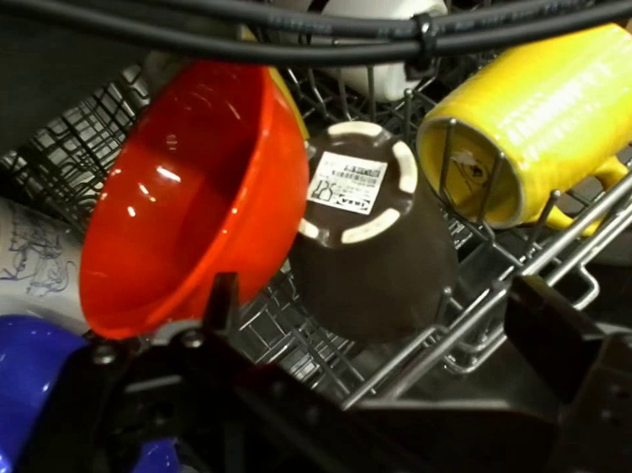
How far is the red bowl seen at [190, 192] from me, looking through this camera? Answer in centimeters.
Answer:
Around 26.6 centimeters
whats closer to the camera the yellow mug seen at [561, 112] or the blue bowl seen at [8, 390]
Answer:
The blue bowl
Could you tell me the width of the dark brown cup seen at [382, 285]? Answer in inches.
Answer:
Around 2.9 inches
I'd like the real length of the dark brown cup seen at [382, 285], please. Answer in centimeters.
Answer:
Around 11.6 centimeters
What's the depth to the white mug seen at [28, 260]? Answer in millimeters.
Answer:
Around 276 millimeters
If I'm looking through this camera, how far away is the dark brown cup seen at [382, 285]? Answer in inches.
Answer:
Around 8.8 inches
